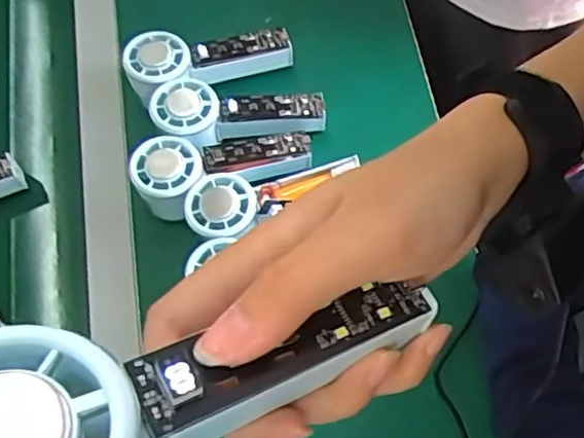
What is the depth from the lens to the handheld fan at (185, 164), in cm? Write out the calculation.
Opposite edges: (128, 170), (310, 167)
True size across the view ≈ 15.7 cm
Size in pixels = √((310 - 128)² + (170 - 167)²) = 182 px
Focal length ≈ 660 px
Depth = focal length · true size / size in pixels = 660 · 15.7 / 182 = 56.9 cm
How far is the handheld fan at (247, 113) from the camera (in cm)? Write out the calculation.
Opposite edges: (148, 106), (325, 126)
True size across the view ≈ 16.1 cm
Size in pixels = √((325 - 148)² + (126 - 106)²) = 178 px
Depth = focal length · true size / size in pixels = 660 · 16.1 / 178 = 59.7 cm
